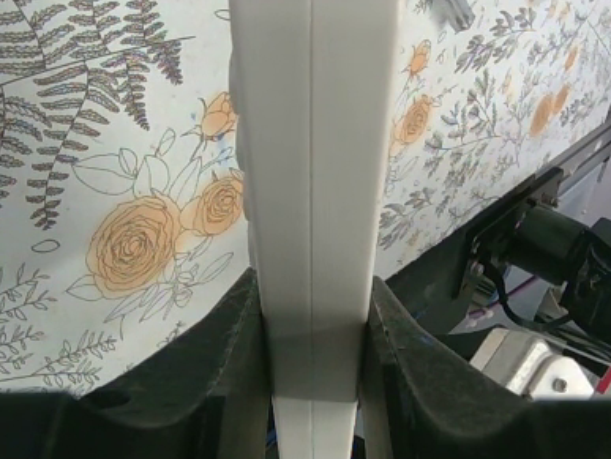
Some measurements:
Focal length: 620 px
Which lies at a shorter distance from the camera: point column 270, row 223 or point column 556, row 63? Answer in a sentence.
Between point column 556, row 63 and point column 270, row 223, the nearer to the camera turns out to be point column 270, row 223.
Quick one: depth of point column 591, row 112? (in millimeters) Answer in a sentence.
Point column 591, row 112 has a depth from the camera of 642 millimeters.
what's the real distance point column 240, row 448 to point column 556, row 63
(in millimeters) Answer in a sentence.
In the real scene, point column 240, row 448 and point column 556, row 63 are separated by 485 millimeters, point to point.
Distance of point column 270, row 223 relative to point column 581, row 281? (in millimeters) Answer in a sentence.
In the real scene, point column 581, row 281 and point column 270, row 223 are separated by 487 millimeters, point to point.
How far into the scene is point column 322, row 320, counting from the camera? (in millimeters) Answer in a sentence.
Point column 322, row 320 appears at a camera distance of 107 millimeters.
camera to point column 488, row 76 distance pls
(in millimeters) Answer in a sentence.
The z-distance from the camera to point column 488, row 76 is 403 millimeters.
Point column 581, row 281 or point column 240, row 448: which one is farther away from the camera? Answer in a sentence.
Between point column 581, row 281 and point column 240, row 448, the object deeper in the scene is point column 581, row 281.
